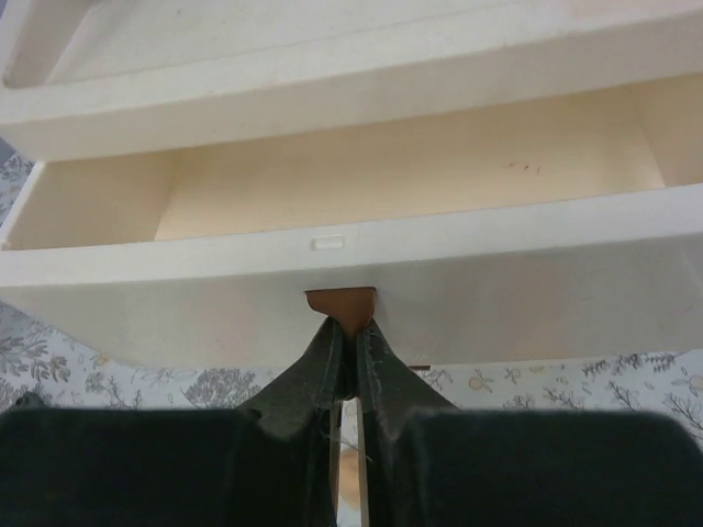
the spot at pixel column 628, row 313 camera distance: 140 mm
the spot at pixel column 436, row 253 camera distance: 121 mm
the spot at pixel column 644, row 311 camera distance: 139 mm
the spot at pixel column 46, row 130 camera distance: 164 mm
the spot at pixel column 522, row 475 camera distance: 31 mm
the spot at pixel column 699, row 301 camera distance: 133 mm
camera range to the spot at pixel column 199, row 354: 184 mm
